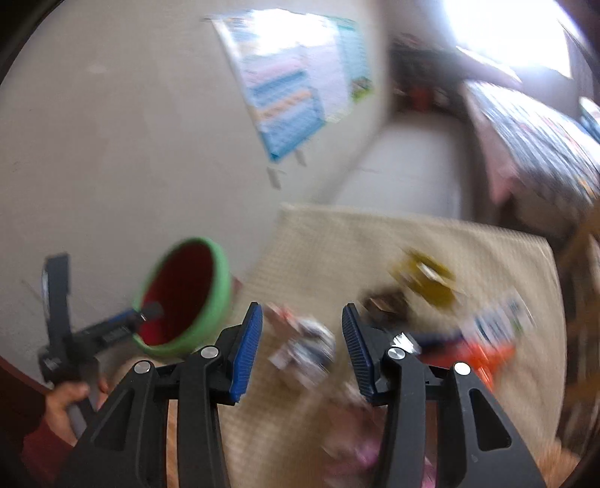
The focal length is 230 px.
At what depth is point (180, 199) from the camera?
20.83 inches

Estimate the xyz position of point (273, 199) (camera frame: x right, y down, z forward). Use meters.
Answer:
(-0.097, -0.200, 0.830)

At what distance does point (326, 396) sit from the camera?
0.227m

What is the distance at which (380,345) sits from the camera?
84mm

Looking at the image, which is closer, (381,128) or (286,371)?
(286,371)

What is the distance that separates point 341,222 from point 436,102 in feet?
7.744

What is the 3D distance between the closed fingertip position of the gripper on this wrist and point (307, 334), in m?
0.124

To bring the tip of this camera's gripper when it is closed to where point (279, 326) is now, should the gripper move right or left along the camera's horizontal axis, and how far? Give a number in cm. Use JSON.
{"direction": "left", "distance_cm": 2.7}

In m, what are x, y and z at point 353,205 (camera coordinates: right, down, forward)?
(0.266, -0.238, 1.118)

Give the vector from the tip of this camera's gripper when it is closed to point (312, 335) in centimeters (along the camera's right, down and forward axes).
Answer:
(1.2, 5.2, 11.1)

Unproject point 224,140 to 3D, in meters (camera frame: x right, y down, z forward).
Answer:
(-0.217, -0.325, 0.583)

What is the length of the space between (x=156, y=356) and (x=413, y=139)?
6.217 feet

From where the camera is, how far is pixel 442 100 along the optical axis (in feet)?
5.280

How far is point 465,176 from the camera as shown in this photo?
105.0 cm

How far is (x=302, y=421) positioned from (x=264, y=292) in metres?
0.198

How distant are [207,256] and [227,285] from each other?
0.385 feet

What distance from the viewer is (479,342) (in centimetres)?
17.7

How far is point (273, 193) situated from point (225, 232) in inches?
9.59

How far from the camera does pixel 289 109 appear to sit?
751 millimetres

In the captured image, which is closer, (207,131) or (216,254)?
(216,254)

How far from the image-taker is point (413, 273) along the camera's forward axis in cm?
24.6

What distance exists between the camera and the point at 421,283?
23.6 cm

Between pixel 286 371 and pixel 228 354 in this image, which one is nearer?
pixel 228 354

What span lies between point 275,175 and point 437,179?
3.037ft

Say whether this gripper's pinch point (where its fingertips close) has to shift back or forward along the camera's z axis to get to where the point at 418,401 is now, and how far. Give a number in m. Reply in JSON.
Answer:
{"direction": "back", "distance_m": 0.077}

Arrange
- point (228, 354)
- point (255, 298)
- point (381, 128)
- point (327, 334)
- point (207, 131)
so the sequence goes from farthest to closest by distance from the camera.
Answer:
point (381, 128), point (207, 131), point (255, 298), point (327, 334), point (228, 354)

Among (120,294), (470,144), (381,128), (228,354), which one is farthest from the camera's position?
(381,128)
